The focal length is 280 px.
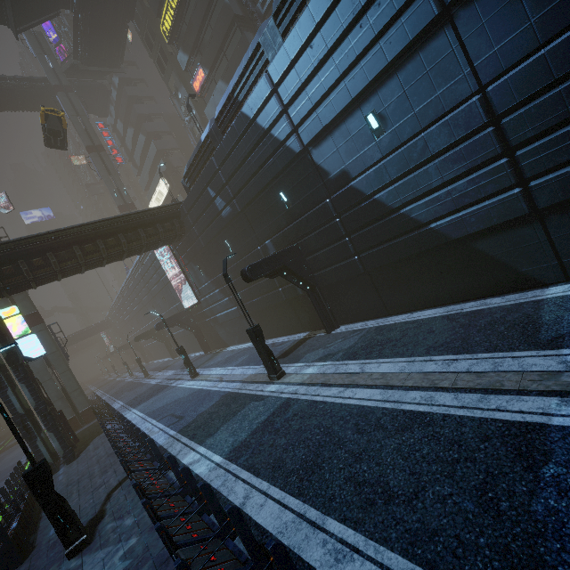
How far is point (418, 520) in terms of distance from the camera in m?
4.12

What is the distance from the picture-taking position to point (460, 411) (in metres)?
5.67

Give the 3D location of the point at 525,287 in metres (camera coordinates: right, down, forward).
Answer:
(7.59, 0.07, 8.98)

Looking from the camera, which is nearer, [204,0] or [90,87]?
[204,0]

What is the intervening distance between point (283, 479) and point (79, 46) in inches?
1942

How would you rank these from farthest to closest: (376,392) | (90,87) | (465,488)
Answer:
1. (90,87)
2. (376,392)
3. (465,488)

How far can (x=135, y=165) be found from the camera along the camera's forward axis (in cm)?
5112

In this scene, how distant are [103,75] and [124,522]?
178 ft

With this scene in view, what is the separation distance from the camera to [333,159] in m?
11.8

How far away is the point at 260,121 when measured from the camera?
43.7 ft

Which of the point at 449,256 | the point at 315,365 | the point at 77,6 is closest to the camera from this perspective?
the point at 449,256

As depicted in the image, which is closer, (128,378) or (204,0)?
(204,0)

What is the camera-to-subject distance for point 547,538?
327 cm

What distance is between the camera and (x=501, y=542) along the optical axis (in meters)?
3.42

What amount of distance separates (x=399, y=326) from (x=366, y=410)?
16.3ft

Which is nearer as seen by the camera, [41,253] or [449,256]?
[449,256]

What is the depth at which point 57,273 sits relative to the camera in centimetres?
1742

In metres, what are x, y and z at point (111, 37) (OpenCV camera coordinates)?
(-20.89, -29.81, 34.38)

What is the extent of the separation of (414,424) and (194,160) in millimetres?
19439

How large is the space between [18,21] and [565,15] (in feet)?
135

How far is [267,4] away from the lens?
865 inches

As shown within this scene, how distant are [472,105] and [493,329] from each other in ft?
20.6

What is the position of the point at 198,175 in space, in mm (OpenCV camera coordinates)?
(-5951, -7477, 19531)
